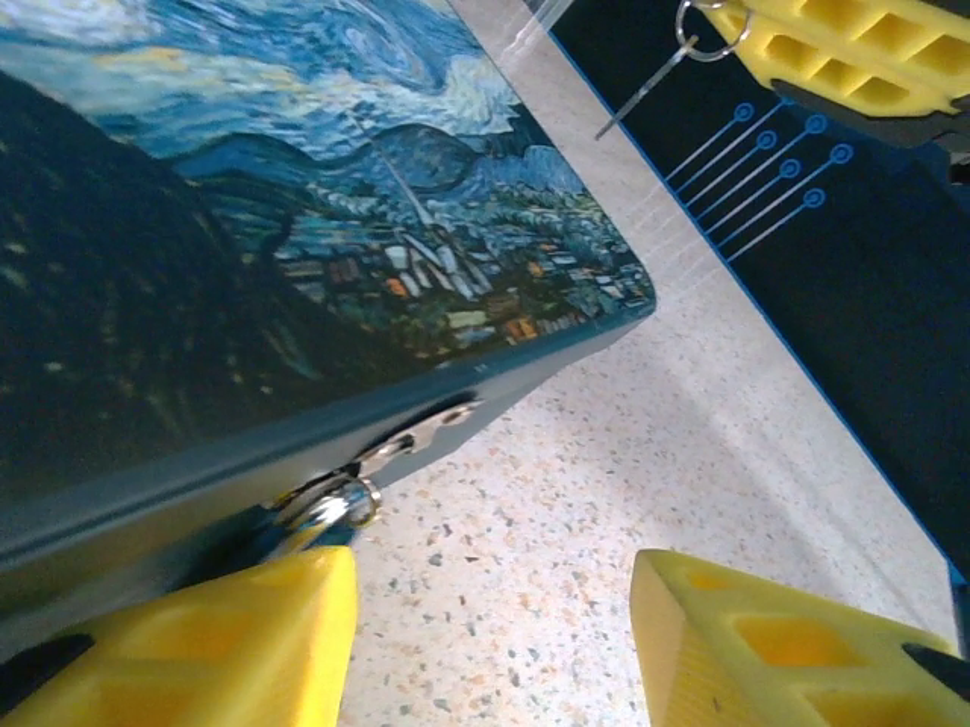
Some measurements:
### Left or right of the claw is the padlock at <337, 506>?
Left

